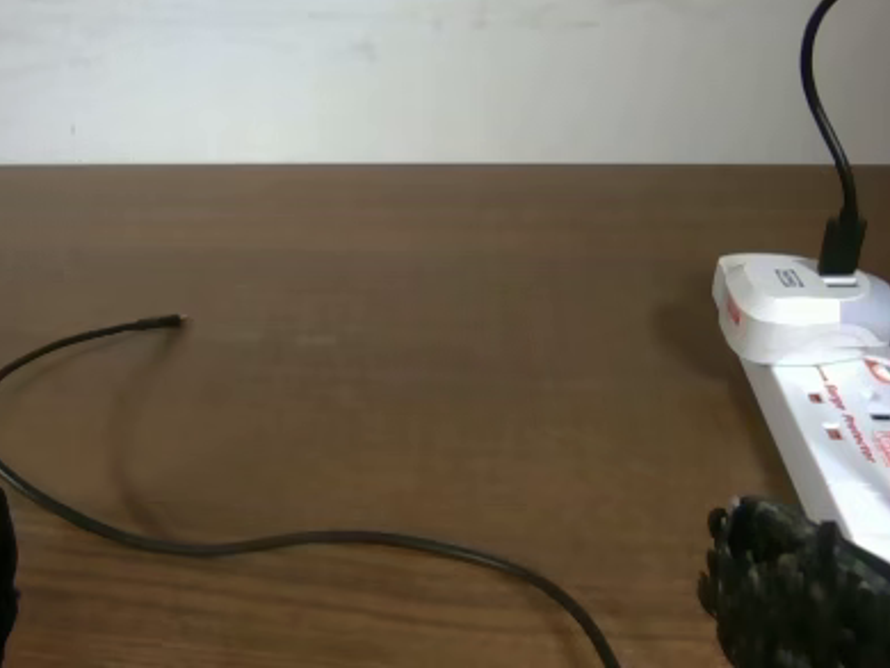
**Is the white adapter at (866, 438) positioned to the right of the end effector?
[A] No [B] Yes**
[B]

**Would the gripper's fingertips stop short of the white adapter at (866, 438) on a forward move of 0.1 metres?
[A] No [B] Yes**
[B]

